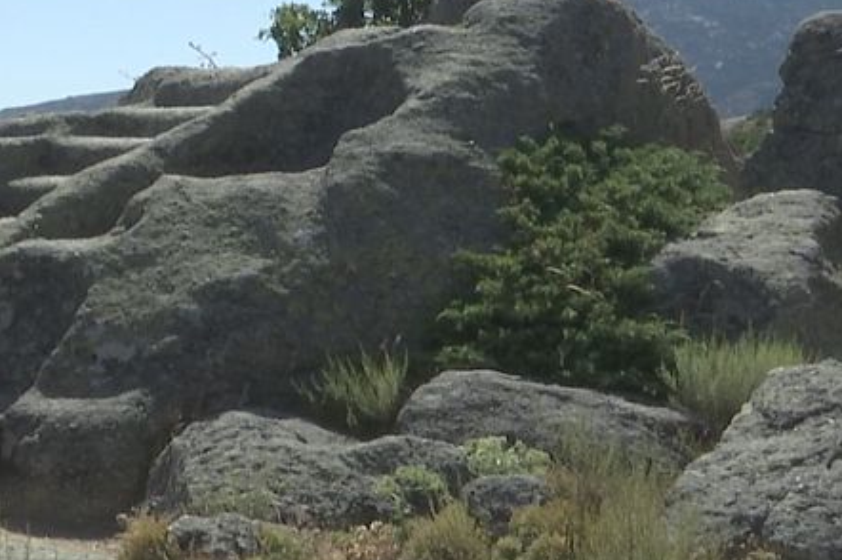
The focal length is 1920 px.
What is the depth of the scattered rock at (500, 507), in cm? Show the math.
Endpoints: (462, 498), (547, 498)
Physical span ≈ 36.1 cm
Apparent span = 547 − 462 = 85 px
Depth = focal length × physical span ÷ apparent span = 1920 × 36.1 ÷ 85 = 815.4 cm
